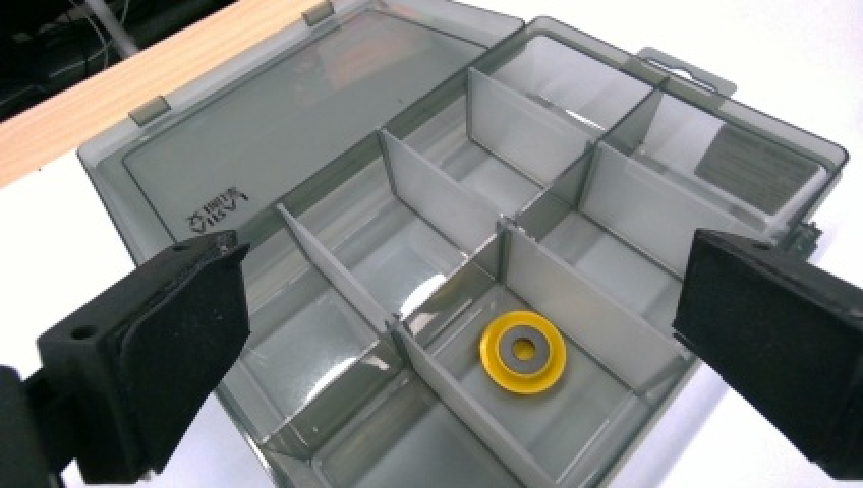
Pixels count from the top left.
Query: Grasp planning: width of the yellow disc? Roughly is fine.
Result: 0.03 m
Query: what is distance of the white divider seen at column 334, row 269 to the camera
Roughly is fine.
Result: 0.15 m
